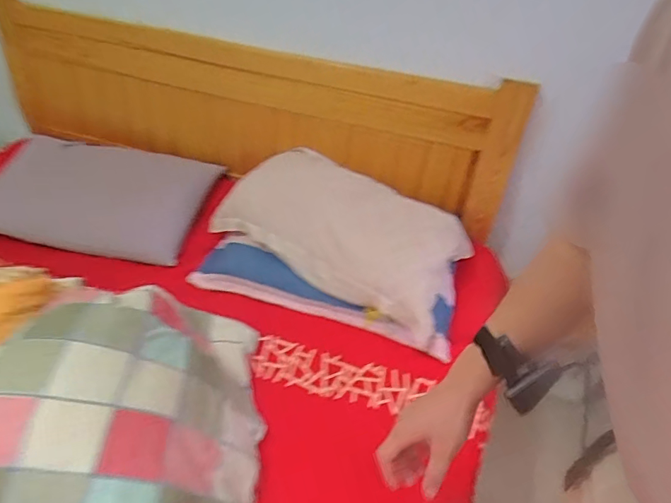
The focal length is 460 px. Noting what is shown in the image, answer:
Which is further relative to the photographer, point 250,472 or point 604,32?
point 604,32

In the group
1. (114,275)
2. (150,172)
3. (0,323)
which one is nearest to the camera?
(0,323)

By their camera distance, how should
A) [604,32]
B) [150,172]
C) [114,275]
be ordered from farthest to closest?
[150,172], [114,275], [604,32]

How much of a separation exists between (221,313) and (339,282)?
0.324 meters

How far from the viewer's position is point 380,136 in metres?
1.406

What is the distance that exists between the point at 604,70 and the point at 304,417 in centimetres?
121.4

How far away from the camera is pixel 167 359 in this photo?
88.1cm

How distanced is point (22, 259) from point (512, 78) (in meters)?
1.482

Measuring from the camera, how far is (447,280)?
1.205m

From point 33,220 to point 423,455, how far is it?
1.392 meters

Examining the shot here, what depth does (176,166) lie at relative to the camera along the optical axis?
1547 mm

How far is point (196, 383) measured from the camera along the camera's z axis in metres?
0.903

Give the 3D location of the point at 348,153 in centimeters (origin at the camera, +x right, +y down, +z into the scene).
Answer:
(4.3, -32.9, 153.9)

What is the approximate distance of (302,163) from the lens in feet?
4.478

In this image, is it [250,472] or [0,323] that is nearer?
[250,472]

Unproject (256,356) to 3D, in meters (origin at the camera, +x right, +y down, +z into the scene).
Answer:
(-0.198, 0.262, 1.144)

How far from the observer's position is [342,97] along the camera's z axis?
1387 mm

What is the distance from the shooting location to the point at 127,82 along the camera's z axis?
1.520 meters

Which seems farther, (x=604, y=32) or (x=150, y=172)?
(x=150, y=172)

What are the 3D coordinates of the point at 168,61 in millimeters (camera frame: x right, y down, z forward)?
(-524, -597, 1438)

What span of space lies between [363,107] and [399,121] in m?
0.116

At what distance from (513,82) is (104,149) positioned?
4.166 ft

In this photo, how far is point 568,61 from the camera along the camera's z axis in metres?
1.215
